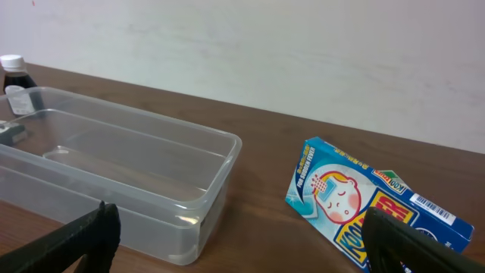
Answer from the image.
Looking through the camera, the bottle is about 32.7 centimeters away.
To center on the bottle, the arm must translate left.
